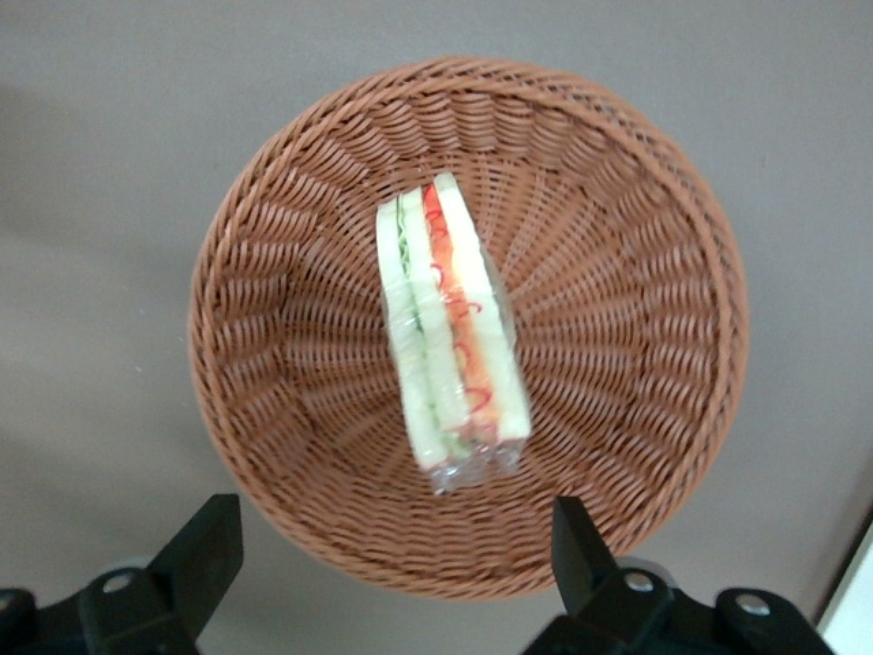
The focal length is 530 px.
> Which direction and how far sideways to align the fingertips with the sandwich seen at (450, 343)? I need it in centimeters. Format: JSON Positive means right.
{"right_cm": 1.7}
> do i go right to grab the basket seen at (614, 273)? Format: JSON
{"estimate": true}
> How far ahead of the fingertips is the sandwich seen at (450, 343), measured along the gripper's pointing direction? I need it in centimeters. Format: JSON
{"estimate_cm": 6.7}
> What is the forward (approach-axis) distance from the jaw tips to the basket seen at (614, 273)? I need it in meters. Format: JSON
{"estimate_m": 0.153}
